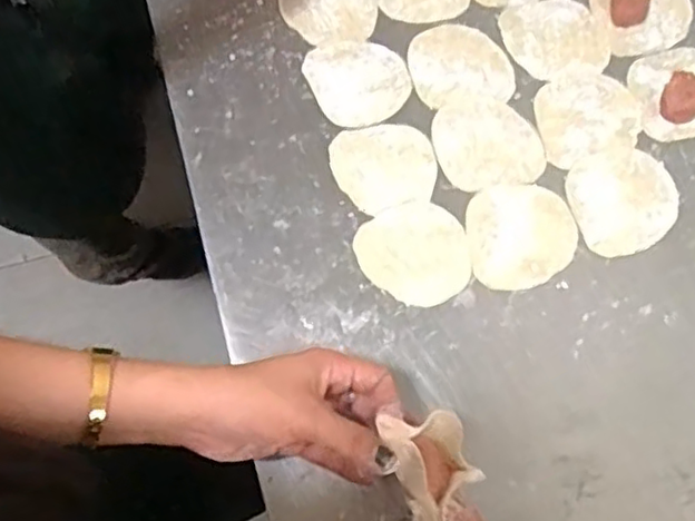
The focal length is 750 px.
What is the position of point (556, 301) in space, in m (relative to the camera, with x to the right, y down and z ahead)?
(0.144, 0.028, 0.514)

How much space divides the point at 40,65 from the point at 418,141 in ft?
1.15

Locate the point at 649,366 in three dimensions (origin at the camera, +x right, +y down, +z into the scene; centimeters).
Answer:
(20.3, 7.1, 50.0)

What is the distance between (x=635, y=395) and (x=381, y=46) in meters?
0.32

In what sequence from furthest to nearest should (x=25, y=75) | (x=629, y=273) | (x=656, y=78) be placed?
(x=25, y=75) → (x=656, y=78) → (x=629, y=273)

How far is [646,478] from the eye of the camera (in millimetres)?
475

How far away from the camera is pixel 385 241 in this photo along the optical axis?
52.7cm

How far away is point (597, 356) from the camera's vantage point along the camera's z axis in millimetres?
502

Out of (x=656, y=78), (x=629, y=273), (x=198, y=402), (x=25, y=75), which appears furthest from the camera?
(x=25, y=75)

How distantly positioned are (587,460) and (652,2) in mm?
363

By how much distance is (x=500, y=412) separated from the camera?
48.9 cm

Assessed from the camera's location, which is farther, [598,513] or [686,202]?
[686,202]

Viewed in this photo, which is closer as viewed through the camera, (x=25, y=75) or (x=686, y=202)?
(x=686, y=202)

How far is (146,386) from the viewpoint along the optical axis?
38.6 cm

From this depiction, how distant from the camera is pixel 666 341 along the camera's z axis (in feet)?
1.66

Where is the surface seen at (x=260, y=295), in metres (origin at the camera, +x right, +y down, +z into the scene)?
(-0.060, 0.024, 0.515)

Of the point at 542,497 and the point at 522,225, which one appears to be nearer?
the point at 542,497

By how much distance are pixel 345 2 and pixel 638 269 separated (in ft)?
1.00

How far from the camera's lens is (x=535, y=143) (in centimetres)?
55.9

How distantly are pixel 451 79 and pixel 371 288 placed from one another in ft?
0.59

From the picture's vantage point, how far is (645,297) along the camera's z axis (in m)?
0.52

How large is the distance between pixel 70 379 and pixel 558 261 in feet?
1.08

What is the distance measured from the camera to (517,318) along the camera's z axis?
20.16 inches
